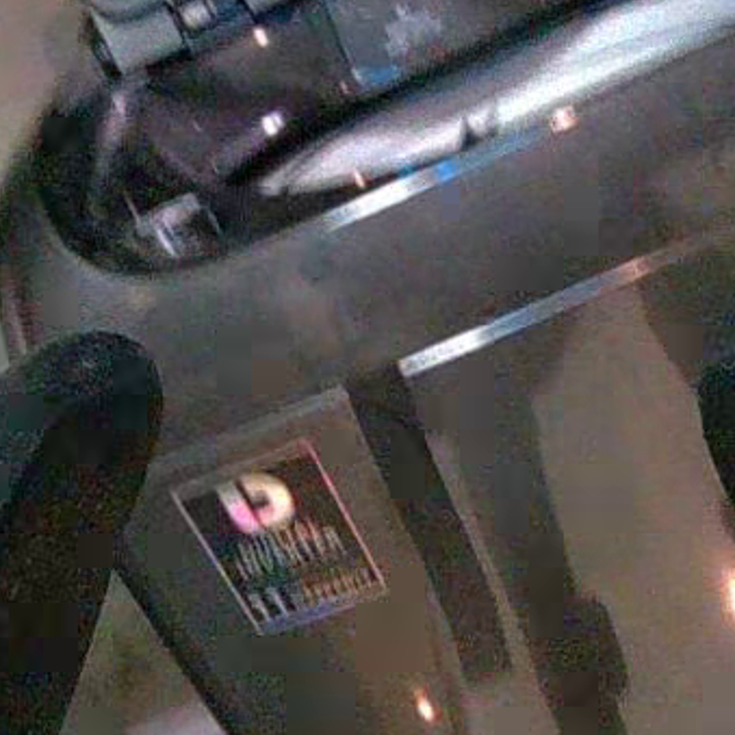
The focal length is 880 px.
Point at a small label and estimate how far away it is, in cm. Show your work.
Location: (278, 540)
Edge pixels: (219, 573), (343, 506)
Apparent span = √((343 - 219)² + (573 - 506)²) = 141 px
Real span ≈ 4.8 cm
Depth = focal length × real span / apparent span = 880 × 4.8 / 141 = 30.0 cm
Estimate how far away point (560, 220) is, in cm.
25.3
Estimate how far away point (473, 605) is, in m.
0.298
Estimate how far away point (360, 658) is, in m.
0.304
